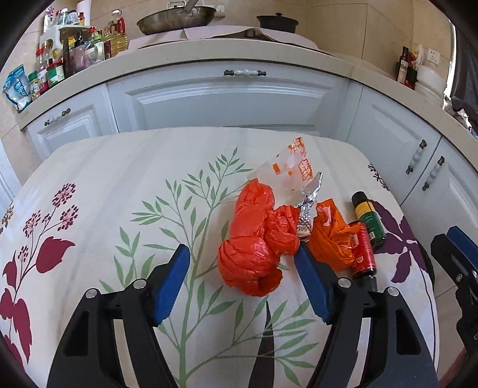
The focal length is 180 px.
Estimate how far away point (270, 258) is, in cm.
11.0
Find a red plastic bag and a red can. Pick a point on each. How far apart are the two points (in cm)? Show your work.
Red plastic bag: pixel (248, 264), depth ≈ 10.6 cm
Red can: pixel (364, 263), depth ≈ 12.1 cm
Offset in the image plane ≈ 9.9 cm
Depth offset = 12.1 - 10.6 = 1.5 cm
Total distance = √(offset in the image plane² + depth offset²) = √(9.9² + 1.5²) = 10.0 cm
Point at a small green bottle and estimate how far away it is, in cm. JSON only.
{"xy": [366, 213], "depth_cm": 16.1}
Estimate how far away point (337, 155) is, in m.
0.271
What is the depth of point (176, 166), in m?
0.229
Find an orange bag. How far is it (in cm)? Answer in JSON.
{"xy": [329, 243], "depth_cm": 12.4}
